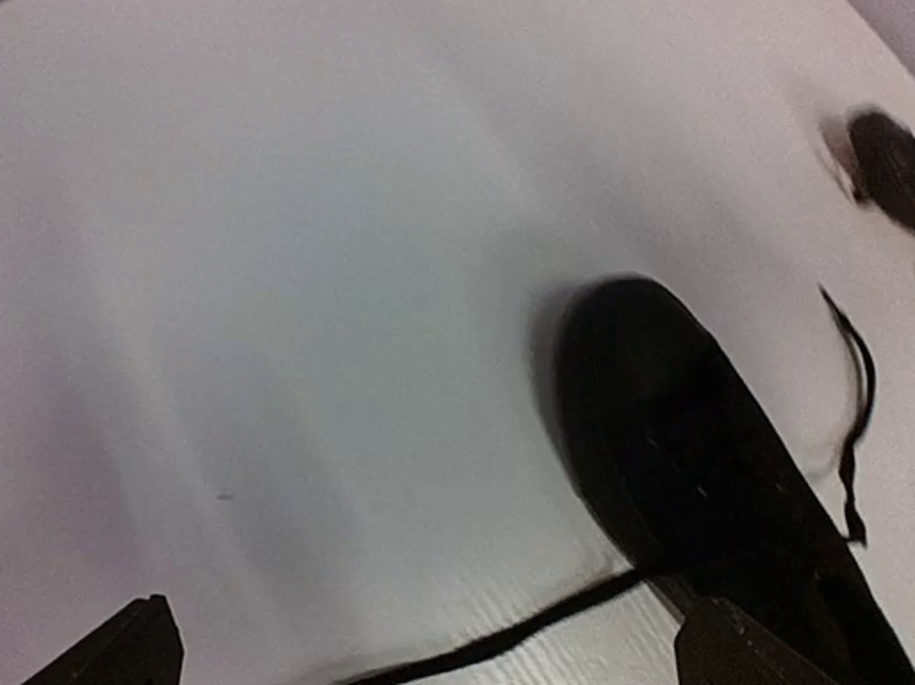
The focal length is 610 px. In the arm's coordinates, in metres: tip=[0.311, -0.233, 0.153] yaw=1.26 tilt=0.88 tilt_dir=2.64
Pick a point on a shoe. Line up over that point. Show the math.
Shoe: pixel (687, 475)
Going straight down, the gripper lands at: (357, 604)
Gap right in the image ≈ 0.131 m
Gap up in the image ≈ 0.048 m
Image right, in the arm's axes = (cos(yaw), sin(yaw)) = (cos(1.26), sin(1.26)) = (0.306, 0.952)
Image up, in the arm's axes = (-sin(yaw), cos(yaw)) = (-0.952, 0.306)
Move = gap right * image right + gap up * image up = 0.131 * (0.306, 0.952) + 0.048 * (-0.952, 0.306) = (-0.006, 0.139) m
Goal = tip + move = (0.311, -0.233) + (-0.006, 0.139) = (0.305, -0.094) m
Length of the move = sqrt((-0.006)^2 + 0.139^2) = 0.139 m
Lined up to begin with (within 0.02 m)? 0.139 >= 0.02, so no
